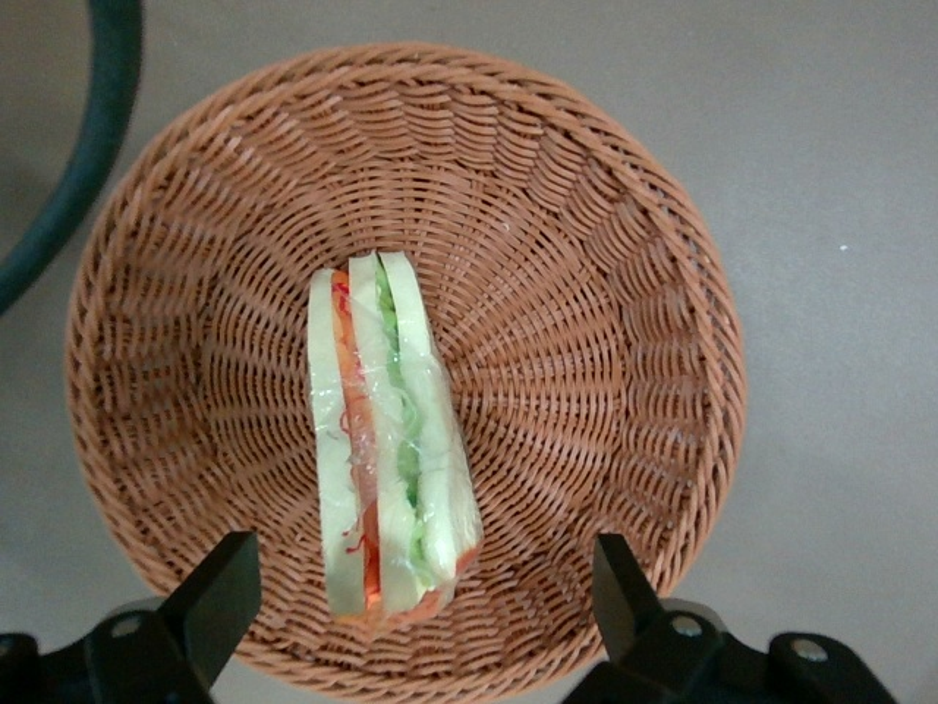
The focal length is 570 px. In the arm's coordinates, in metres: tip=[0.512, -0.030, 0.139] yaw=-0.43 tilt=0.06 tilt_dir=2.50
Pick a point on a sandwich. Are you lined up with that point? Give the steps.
Sandwich: pixel (399, 512)
Going straight down, the gripper lands at: (443, 495)
Error right in the image ≈ -0.014 m
Error up in the image ≈ -0.003 m
Image right, in the arm's axes = (cos(yaw), sin(yaw)) = (cos(-0.43), sin(-0.43)) = (0.909, -0.417)
Image up, in the arm's axes = (-sin(yaw), cos(yaw)) = (0.417, 0.909)
Move = error right × image right + error up × image up = -0.014 × (0.909, -0.417) + (-0.003) × (0.417, 0.909) = (-0.014, 0.003) m
Goal = tip + move = (0.512, -0.030) + (-0.014, 0.003) = (0.498, -0.027) m
Distance to move = √((-0.014)² + 0.003²) = 0.014 m
Lined up (within 0.02 m)? 0.014 < 0.02, so yes
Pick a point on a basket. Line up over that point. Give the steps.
Basket: pixel (578, 299)
Going straight down, the gripper lands at: (443, 495)
Error right in the image ≈ 0.057 m
Error up in the image ≈ 0.063 m
Image right, in the arm's axes = (cos(yaw), sin(yaw)) = (cos(-0.43), sin(-0.43)) = (0.909, -0.417)
Image up, in the arm's axes = (-sin(yaw), cos(yaw)) = (0.417, 0.909)
Move = error right × image right + error up × image up = 0.057 × (0.909, -0.417) + 0.063 × (0.417, 0.909) = (0.078, 0.033) m
Goal = tip + move = (0.512, -0.030) + (0.078, 0.033) = (0.590, 0.003) m
Distance to move = √(0.078² + 0.033²) = 0.085 m
Lined up before moving (within 0.02 m)? 0.085 ≥ 0.02, so no
